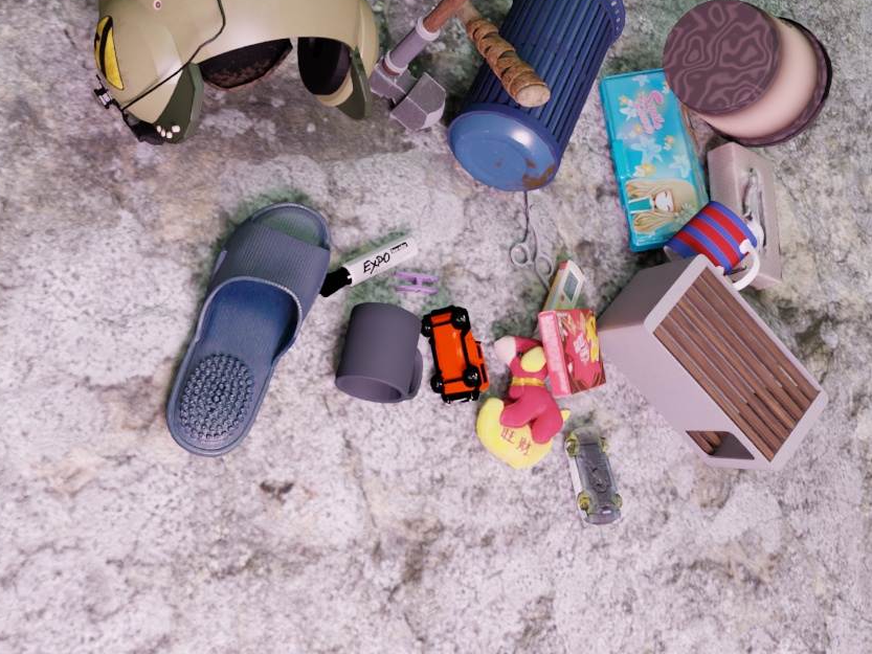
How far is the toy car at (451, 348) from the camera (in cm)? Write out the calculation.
Opposite edges: (445, 307), (464, 401)
Real span ~ 9.9 cm
Apparent span = sqrt((464 - 445)**2 + (401 - 307)**2) = 96 px
Focal length ~ 960 px
Distance = focal length * real span / apparent span = 960 * 9.9 / 96 = 99.0 cm
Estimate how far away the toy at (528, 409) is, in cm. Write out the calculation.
Opposite edges: (523, 337), (523, 468)
Real span ~ 13.8 cm
Apparent span = 468 - 337 = 131 px
Distance = focal length * real span / apparent span = 960 * 13.8 / 131 = 101.1 cm
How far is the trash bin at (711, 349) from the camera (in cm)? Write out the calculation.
Opposite edges: (629, 280), (794, 451)
Real span ~ 26.9 cm
Apparent span = sqrt((794 - 629)**2 + (451 - 280)**2) = 238 px
Distance = focal length * real span / apparent span = 960 * 26.9 / 238 = 108.5 cm
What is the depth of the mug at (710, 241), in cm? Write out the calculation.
Opposite edges: (684, 224), (754, 274)
Real span ~ 9.8 cm
Apparent span = sqrt((754 - 684)**2 + (274 - 224)**2) = 86 px
Distance = focal length * real span / apparent span = 960 * 9.8 / 86 = 109.4 cm
